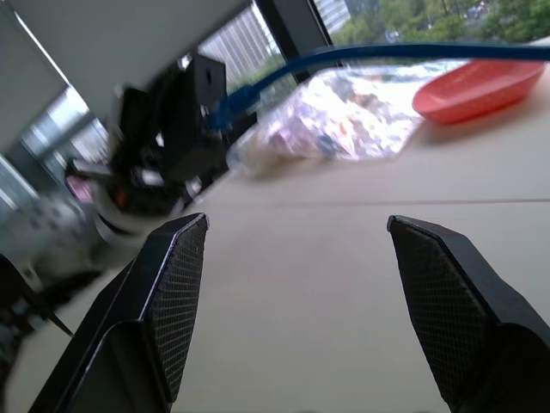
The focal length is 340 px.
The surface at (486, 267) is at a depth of 68 millimetres.
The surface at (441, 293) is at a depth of 72 millimetres.
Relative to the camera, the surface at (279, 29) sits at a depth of 905 millimetres.
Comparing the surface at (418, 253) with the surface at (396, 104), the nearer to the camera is the surface at (418, 253).
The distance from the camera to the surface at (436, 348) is 74 millimetres.
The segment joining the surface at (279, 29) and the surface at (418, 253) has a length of 953 millimetres.
